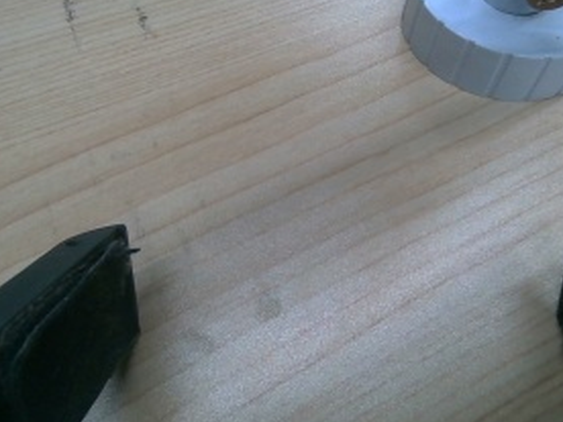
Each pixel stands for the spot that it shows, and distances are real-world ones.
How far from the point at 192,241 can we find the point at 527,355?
0.077m

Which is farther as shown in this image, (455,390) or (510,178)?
(510,178)

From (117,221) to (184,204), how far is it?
0.016m

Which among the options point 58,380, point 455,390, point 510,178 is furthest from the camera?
point 510,178

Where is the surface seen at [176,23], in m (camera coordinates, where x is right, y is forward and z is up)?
(-0.032, 0.139, 0.058)

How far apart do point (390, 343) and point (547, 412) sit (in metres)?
0.033

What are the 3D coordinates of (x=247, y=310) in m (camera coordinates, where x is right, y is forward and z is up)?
(-0.007, 0.097, -0.022)

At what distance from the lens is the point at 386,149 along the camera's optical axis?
0.114m

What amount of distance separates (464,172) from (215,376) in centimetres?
7.6

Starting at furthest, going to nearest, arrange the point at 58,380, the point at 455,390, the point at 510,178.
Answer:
1. the point at 510,178
2. the point at 455,390
3. the point at 58,380

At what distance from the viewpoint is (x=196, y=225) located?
107mm

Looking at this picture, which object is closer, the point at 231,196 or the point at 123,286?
the point at 123,286

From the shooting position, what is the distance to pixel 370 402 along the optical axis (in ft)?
0.284

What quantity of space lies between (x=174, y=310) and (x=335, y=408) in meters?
0.040

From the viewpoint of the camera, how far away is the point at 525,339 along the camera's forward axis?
9.1 cm

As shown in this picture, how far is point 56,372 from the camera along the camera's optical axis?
0.063 metres

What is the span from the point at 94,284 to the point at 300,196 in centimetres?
5.3

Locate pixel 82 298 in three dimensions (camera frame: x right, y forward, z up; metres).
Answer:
(-0.030, 0.069, -0.013)

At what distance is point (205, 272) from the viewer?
0.101 meters

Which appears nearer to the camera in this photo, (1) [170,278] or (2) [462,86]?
(1) [170,278]

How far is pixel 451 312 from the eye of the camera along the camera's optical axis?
0.094m

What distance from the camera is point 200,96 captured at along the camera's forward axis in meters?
0.125

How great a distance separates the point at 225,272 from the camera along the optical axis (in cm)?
10.1
